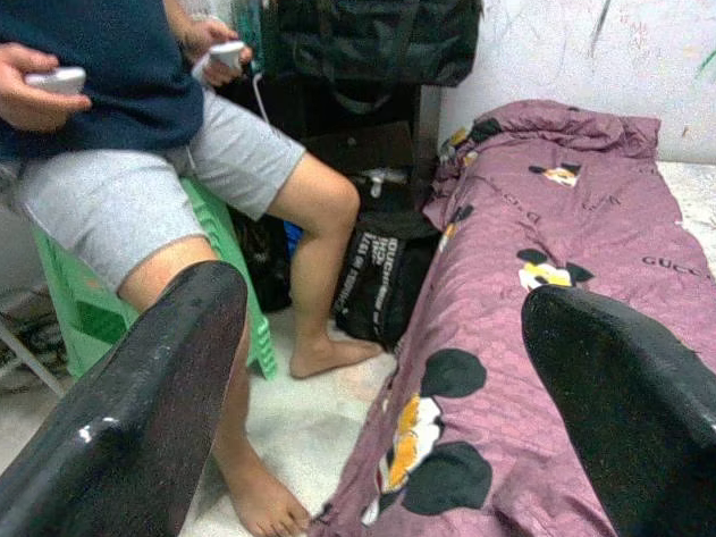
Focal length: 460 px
**Determine the distance from the point at x=643, y=194 to the point at x=289, y=344. Use inches. Use a full sentence.**
A straight line from the point at x=643, y=194 to the point at x=289, y=344 would be 37.2 inches long.

**What distance separates the point at x=496, y=145 from the camera? Use inches. Use a full sentence.**
The camera's distance to the point at x=496, y=145 comes out to 52.0 inches.

**Of the two, the point at x=289, y=344 and the point at x=179, y=310, which is closest to the camera? Use a full sentence.**
Looking at the point at x=289, y=344 and the point at x=179, y=310, the camera sits closer to the point at x=179, y=310.

**What's the 3D distance the point at x=146, y=32 to the point at x=179, y=310? Use inches. Use a full sentence.**
Going straight from the point at x=146, y=32 to the point at x=179, y=310 covers 28.7 inches.

**the point at x=643, y=194 or the point at x=146, y=32 nearer to camera
Use a full sentence.**
Between the point at x=146, y=32 and the point at x=643, y=194, the nearer to the camera turns out to be the point at x=146, y=32.

**Which one is farther, camera-wise: the point at x=397, y=513 or the point at x=411, y=275? Use a full sentence.**
Comparing the point at x=411, y=275 and the point at x=397, y=513, the more distant object is the point at x=411, y=275.

